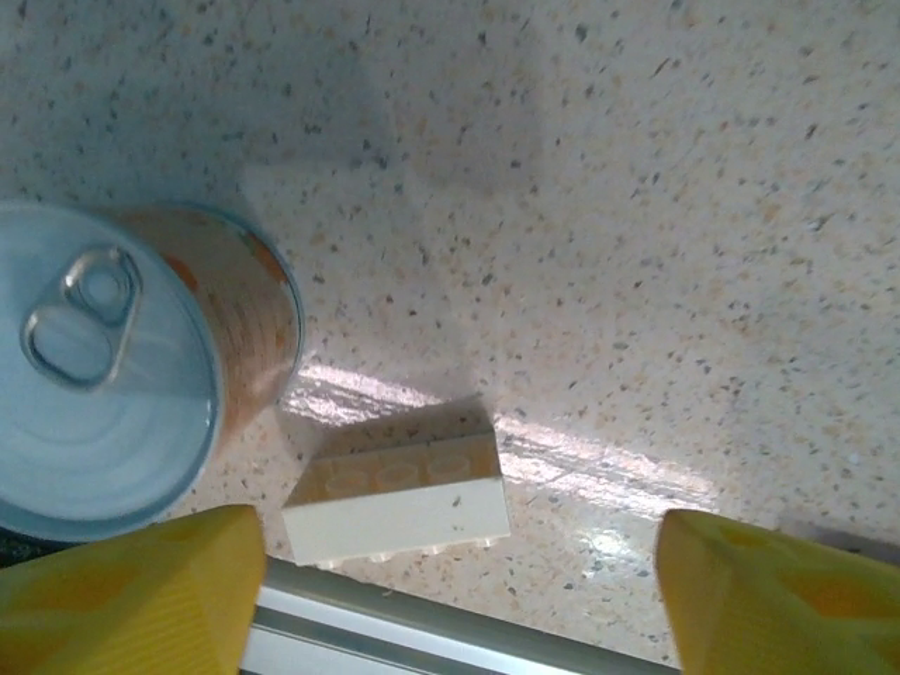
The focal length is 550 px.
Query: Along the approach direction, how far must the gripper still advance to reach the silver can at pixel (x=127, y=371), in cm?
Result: 3.2
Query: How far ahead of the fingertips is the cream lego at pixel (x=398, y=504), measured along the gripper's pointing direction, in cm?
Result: 4.7
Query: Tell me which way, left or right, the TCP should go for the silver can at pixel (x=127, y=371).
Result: left
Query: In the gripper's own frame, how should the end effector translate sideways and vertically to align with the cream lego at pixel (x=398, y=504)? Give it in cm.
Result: left 1.6; down 3.8
